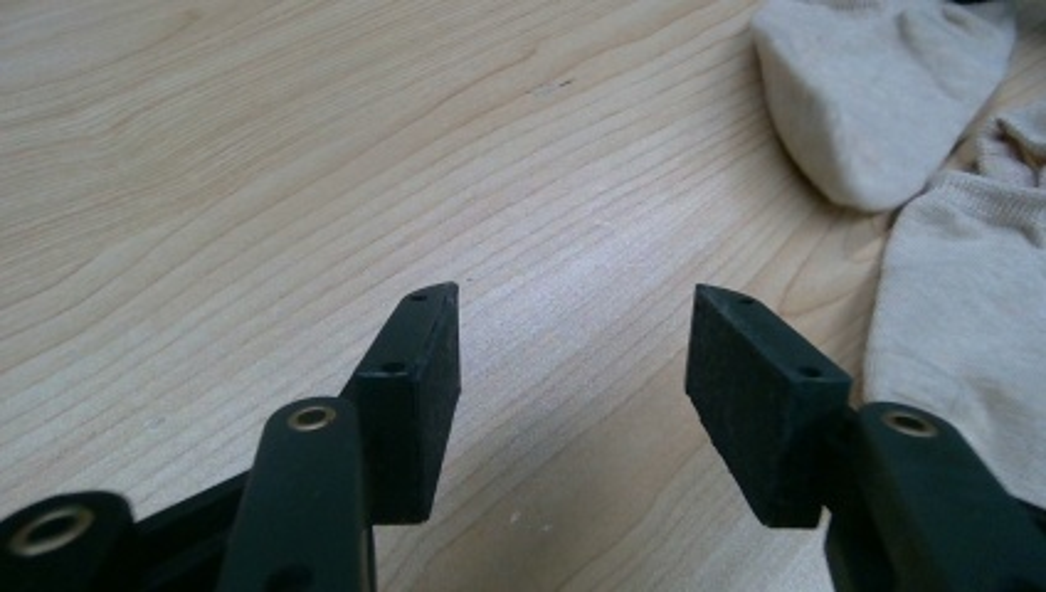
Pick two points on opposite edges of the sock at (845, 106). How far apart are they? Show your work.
Real size ≈ 8.0 cm
Edges: (768, 106), (983, 106)
Apparent size = 983 - 768 = 215 px
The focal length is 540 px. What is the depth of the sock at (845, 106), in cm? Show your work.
Distance = focal length × real size / apparent size = 540 × 8.0 / 215 = 20.1 cm
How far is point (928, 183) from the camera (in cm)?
17.4
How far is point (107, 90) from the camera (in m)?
0.181
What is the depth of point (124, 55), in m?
0.190
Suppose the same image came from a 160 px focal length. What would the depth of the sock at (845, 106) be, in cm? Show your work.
Distance = focal length × real size / apparent size = 160 × 8.0 / 215 = 6.0 cm
